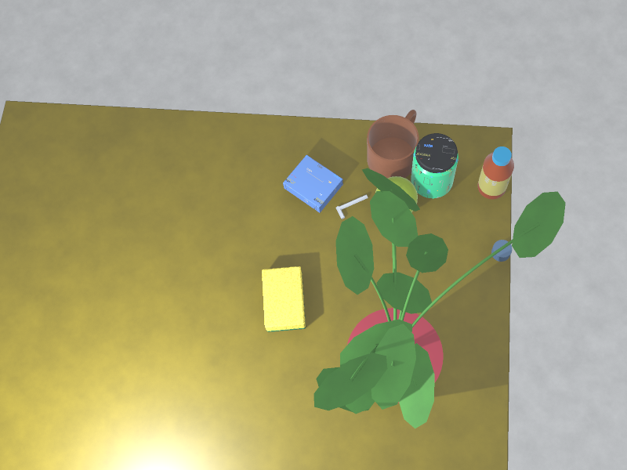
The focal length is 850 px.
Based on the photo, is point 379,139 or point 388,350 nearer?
point 388,350

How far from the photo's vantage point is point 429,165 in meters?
1.416

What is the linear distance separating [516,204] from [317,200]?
946mm

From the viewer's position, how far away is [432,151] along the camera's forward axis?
142.5cm

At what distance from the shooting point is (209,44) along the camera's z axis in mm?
2526

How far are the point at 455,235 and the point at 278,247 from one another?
1.028ft

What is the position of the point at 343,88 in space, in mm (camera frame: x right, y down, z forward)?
(87, -421, 2444)

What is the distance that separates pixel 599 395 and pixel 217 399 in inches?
43.44

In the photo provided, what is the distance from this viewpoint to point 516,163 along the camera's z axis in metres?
2.327

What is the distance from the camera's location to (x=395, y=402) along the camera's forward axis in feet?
3.405

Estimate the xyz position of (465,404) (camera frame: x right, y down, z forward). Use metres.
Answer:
(0.248, 0.278, 1.389)

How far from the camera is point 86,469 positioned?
4.559 ft

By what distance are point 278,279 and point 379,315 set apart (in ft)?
0.714

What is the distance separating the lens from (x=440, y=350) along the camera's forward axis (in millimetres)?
1289

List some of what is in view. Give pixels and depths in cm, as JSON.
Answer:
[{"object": "sponge", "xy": [283, 298], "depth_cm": 143.9}, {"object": "bottle", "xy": [496, 173], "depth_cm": 142.7}, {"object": "hex key", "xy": [348, 204], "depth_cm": 152.1}, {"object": "box", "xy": [313, 183], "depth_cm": 151.9}]

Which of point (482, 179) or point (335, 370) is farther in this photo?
point (482, 179)

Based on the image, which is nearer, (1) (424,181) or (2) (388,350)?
(2) (388,350)

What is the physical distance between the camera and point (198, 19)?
2560mm
